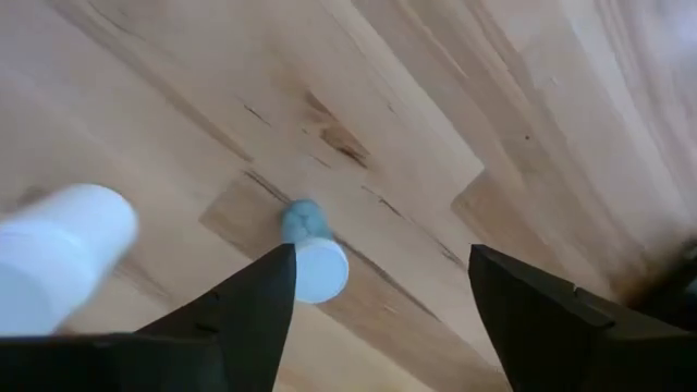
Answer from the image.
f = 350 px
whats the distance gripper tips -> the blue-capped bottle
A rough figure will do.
Straight-line range from the fingertips to the blue-capped bottle: 4 cm.
